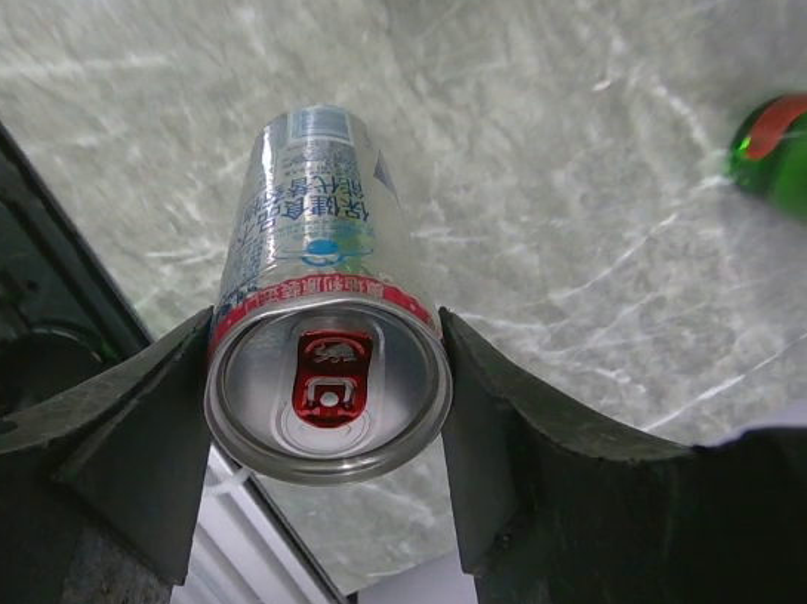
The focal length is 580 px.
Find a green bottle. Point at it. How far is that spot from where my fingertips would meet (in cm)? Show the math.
Where the fingertips would meet: at (327, 325), depth ≈ 14.9 cm
Green bottle: at (770, 160), depth ≈ 28.6 cm
Forward = object depth − fingertip depth = 28.6 − 14.9 = 13.7 cm
Right of the fingertips ≈ 21.5 cm
Down from the fingertips ≈ -6.4 cm
Straight-line distance = √(forward² + right² + down²) = √(13.7² + 21.5² + (-6.4)²) = 26.3 cm
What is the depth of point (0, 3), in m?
0.27
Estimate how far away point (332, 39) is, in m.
0.28
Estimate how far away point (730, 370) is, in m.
0.37
